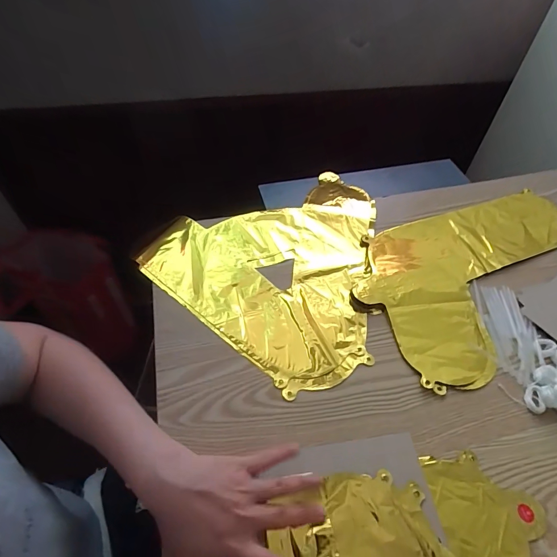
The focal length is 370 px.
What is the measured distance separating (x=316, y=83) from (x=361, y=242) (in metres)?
0.755

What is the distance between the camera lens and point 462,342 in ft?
1.552

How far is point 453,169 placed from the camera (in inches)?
29.27

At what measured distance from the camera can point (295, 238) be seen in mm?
571

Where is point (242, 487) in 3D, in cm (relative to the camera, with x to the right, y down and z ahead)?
(-3.2, 18.5, 32.8)

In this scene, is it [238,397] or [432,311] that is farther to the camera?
[432,311]

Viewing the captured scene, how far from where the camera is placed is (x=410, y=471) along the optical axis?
370mm

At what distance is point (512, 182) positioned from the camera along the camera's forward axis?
0.679 meters

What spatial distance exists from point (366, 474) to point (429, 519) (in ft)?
0.217

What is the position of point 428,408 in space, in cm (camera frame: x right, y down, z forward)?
(17.0, 14.8, 42.0)

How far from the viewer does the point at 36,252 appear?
1.058 m

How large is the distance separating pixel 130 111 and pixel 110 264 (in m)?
0.438

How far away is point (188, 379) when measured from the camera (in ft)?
1.405

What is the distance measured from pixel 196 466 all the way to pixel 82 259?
3.054 ft

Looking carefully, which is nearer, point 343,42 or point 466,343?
point 466,343

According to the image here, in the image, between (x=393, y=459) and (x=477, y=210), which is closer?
(x=393, y=459)

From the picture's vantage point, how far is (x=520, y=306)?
1.662ft

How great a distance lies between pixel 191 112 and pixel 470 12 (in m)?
0.753

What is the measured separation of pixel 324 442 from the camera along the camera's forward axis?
15.46 inches

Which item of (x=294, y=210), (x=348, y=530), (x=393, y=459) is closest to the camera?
(x=348, y=530)

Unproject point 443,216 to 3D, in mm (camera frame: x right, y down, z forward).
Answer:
(276, -104, 617)

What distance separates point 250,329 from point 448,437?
0.836 ft

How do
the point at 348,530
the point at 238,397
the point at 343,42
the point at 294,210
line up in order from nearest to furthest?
the point at 348,530, the point at 238,397, the point at 294,210, the point at 343,42
